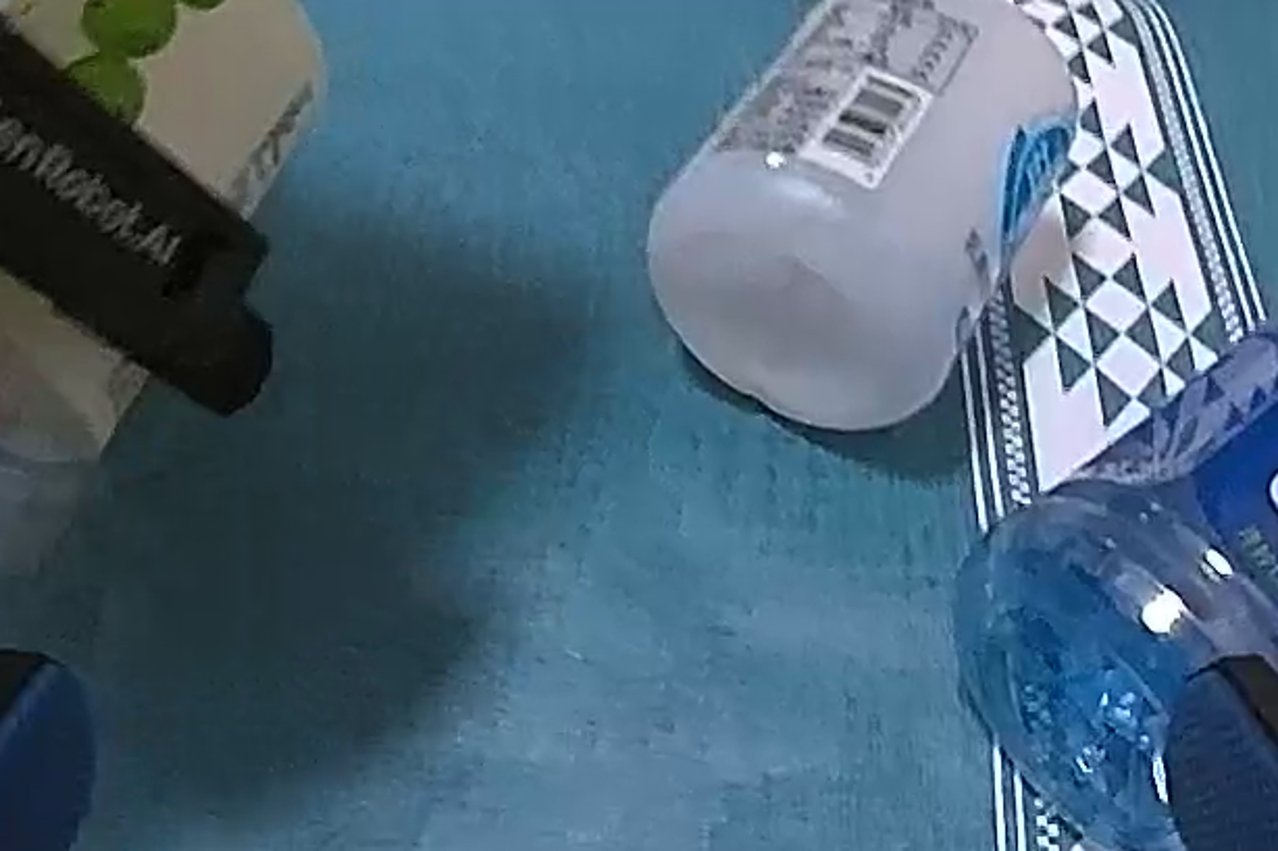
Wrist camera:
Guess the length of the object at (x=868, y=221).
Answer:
92 mm
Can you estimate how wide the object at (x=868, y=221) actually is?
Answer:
56 mm
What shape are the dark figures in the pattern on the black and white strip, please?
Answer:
Mostly triangles
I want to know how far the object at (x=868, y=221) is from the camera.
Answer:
203 mm
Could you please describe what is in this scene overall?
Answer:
A whitish, translucent bottle with a barcode on its label lies on a blue-green surface, partly over a black and white patterned strip. A clear bluish plastic bottle with a dark blue label is at the right, and a pale container with green round fruit pictured on it is at the upper left. Dark gripper parts and blue-and-black tips show at the edges, and a soft shadow falls across the surface.
